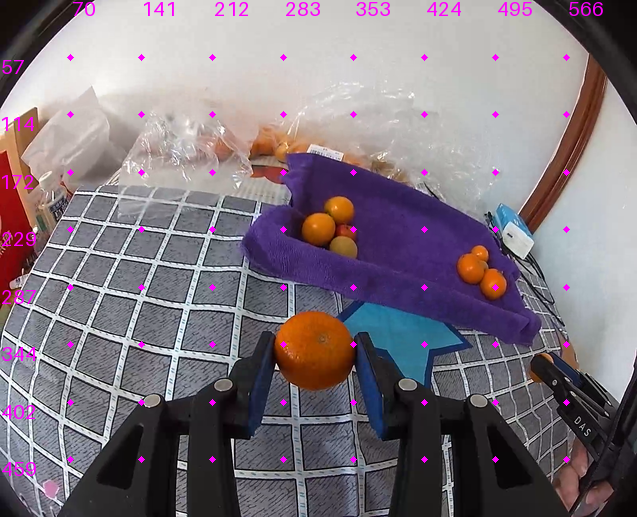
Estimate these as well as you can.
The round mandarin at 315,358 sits 10.0 cm from the camera.
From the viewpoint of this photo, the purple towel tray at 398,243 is 28.8 cm away.
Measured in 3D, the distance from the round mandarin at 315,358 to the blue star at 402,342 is 13.1 cm.
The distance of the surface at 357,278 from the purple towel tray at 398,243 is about 11.8 cm.
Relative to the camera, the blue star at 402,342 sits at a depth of 20.2 cm.
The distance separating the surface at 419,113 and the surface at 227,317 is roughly 47.4 cm.
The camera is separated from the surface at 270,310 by 19.0 cm.
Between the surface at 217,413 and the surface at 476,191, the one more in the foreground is the surface at 217,413.
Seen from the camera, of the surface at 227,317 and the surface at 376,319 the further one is the surface at 376,319.
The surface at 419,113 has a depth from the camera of 36.1 cm.
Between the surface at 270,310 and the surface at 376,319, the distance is 9.3 cm.
